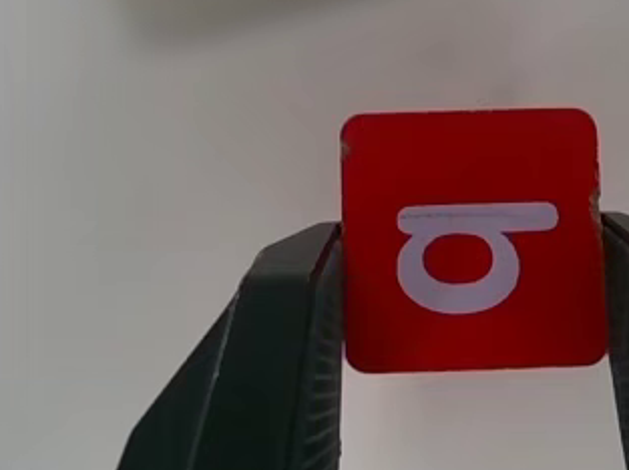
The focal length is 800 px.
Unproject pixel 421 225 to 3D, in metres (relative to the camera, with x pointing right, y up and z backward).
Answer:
(0.013, 0.001, -0.094)

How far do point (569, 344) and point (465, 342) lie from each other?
0.48 inches

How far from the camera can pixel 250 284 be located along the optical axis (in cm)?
8.0

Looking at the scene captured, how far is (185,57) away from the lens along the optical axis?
121 mm

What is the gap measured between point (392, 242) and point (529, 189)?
0.017 m

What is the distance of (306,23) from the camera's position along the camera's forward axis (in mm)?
120

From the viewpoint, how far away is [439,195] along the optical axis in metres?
0.094

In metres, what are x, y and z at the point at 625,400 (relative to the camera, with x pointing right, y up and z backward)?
(0.035, -0.019, -0.087)

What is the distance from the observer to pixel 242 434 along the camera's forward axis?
6.5 cm

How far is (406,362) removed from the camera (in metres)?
0.094

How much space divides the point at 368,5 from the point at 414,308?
0.050 metres

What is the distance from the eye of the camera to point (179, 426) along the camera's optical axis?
0.225 feet

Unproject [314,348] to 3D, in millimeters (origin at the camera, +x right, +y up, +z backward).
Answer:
(0, -10, -74)

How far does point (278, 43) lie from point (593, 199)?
5.4cm

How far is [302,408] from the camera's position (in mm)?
67

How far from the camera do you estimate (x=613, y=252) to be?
0.087 m
